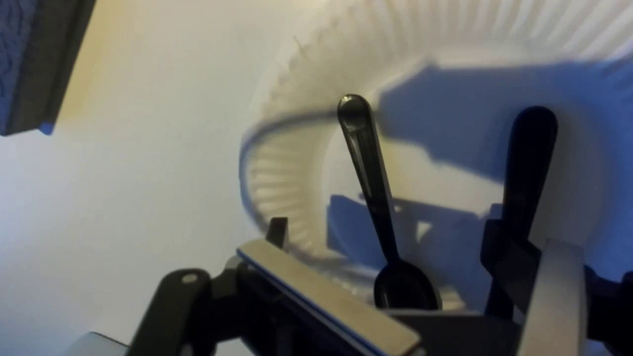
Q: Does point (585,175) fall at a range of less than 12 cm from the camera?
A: no
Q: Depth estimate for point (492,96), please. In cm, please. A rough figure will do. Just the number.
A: 17
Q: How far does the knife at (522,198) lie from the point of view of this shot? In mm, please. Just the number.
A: 176
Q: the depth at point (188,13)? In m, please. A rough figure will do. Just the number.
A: 0.20
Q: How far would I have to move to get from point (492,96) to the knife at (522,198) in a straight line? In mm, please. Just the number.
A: 51
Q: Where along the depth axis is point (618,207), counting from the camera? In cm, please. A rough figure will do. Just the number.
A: 17
